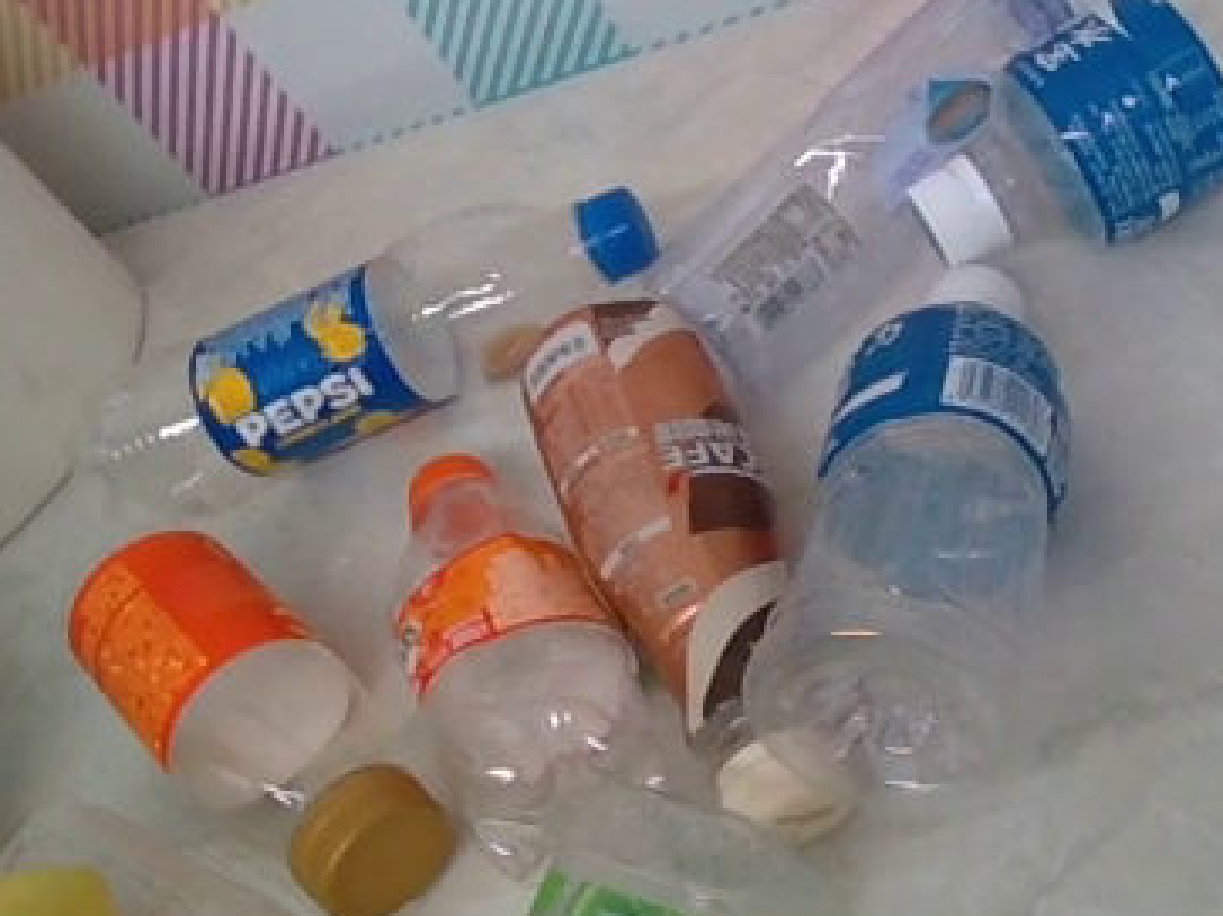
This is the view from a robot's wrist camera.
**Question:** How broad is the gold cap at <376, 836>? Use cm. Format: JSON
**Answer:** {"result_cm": 4}

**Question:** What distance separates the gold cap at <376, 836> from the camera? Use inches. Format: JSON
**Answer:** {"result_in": 14}

